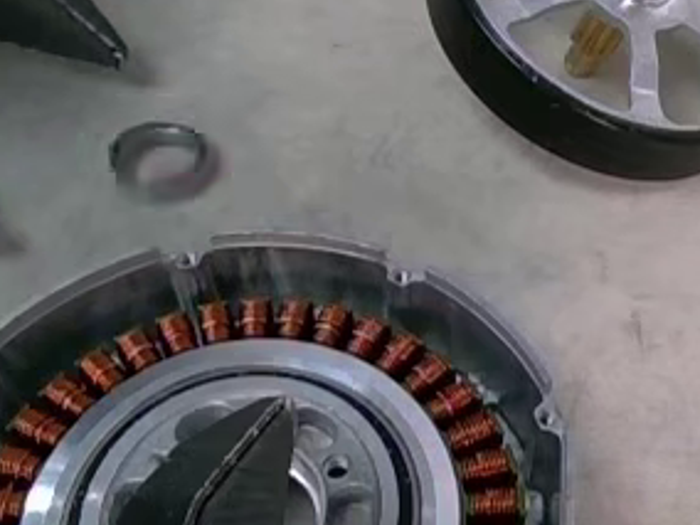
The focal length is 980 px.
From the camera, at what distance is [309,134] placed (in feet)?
0.701

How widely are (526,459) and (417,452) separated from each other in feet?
0.060

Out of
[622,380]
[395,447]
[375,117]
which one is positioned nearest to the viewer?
[395,447]

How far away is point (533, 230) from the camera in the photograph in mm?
194

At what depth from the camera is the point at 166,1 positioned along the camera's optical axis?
9.63 inches

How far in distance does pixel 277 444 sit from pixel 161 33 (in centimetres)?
15.9

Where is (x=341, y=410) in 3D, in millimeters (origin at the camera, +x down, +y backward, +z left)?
(21, -140, 1)

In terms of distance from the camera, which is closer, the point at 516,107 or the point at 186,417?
the point at 186,417

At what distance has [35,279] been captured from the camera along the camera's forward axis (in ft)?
0.617

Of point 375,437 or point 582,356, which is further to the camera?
point 582,356

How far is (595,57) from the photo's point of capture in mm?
216

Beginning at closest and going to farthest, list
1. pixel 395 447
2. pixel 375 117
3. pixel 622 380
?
pixel 395 447, pixel 622 380, pixel 375 117

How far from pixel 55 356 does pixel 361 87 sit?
10.1cm

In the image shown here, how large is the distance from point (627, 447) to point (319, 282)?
0.194ft

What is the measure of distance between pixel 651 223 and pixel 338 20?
0.093m

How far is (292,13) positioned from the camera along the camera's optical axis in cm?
24.1

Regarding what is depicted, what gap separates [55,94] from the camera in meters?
0.222

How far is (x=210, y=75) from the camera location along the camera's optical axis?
22.6 centimetres

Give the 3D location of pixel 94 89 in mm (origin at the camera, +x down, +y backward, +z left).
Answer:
(-38, -223, 54)

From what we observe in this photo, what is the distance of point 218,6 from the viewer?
24.3 cm

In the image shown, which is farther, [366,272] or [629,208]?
[629,208]

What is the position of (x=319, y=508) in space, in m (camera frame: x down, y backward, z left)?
(0.033, -0.131, 0.004)

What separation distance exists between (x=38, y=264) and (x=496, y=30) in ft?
0.316
